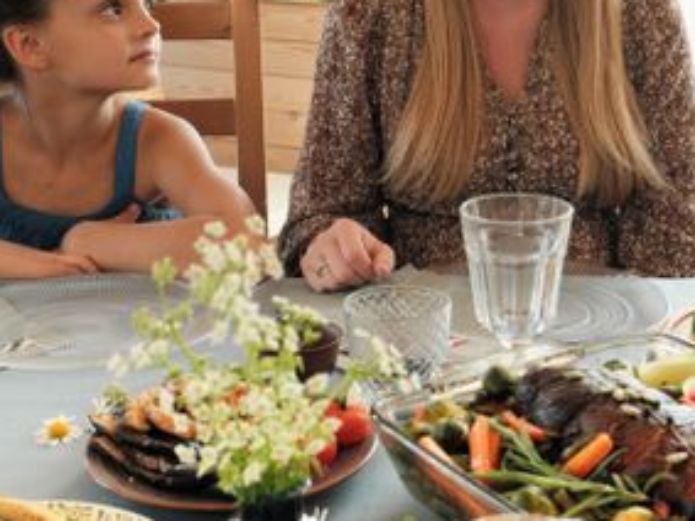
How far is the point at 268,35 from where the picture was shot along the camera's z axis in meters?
4.20

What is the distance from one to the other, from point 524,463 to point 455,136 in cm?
110

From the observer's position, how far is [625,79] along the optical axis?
2101 mm

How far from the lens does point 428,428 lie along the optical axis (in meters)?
1.06

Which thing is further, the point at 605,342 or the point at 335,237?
the point at 335,237

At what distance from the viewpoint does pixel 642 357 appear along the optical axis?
124 centimetres

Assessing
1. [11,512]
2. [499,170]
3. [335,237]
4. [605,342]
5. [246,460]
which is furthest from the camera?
[499,170]

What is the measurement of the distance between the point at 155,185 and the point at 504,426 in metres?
1.36

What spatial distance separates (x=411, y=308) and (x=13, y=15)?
1.27 metres

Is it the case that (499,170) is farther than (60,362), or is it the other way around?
(499,170)

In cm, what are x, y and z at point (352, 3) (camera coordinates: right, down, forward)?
(1, -45, 214)

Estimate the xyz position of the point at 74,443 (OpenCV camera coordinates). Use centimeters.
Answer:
(-25, 17, 121)

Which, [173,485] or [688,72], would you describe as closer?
[173,485]

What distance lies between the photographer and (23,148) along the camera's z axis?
227cm

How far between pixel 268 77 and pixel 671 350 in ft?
10.4

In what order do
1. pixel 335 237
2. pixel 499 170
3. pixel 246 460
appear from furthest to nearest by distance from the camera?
pixel 499 170 → pixel 335 237 → pixel 246 460

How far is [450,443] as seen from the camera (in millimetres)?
1049

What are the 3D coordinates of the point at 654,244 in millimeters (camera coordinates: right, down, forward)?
(514, -26, 2035)

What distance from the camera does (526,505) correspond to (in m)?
0.95

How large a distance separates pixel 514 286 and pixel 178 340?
0.57m

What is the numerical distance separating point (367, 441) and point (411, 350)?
0.18 m

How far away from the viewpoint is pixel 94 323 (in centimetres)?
151

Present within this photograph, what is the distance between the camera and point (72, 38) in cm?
223
